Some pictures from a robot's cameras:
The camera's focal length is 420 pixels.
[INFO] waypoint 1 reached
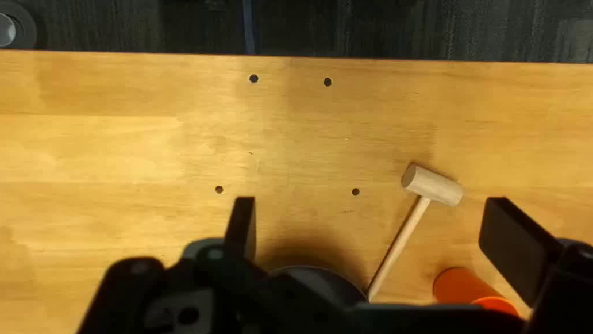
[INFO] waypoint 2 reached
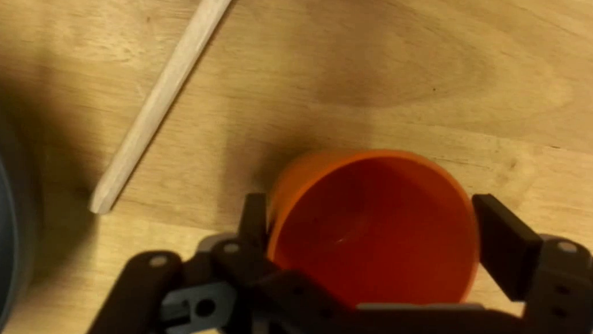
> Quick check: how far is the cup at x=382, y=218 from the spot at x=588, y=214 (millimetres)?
133 millimetres
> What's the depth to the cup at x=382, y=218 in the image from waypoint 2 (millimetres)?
213 millimetres
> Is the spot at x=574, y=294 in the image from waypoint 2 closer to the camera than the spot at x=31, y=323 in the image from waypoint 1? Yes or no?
yes
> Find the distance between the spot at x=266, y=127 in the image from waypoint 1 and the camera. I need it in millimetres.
472 millimetres
